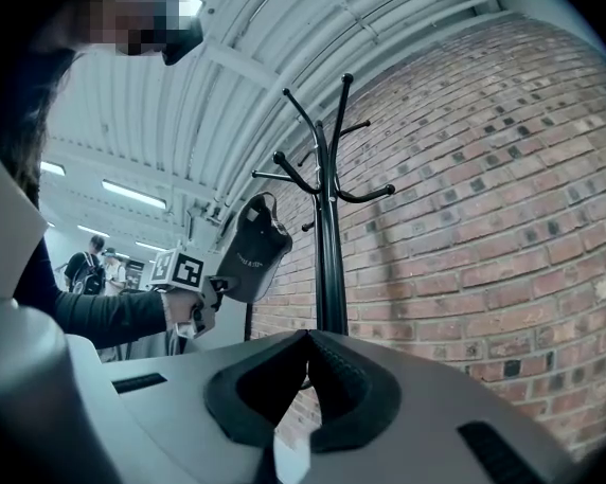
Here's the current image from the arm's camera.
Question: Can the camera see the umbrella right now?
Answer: no

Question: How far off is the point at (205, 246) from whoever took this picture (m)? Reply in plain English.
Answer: The camera is separated from the point at (205, 246) by 3.510 m.

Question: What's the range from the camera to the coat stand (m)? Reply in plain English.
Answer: From the lens, the coat stand is about 0.259 m away.

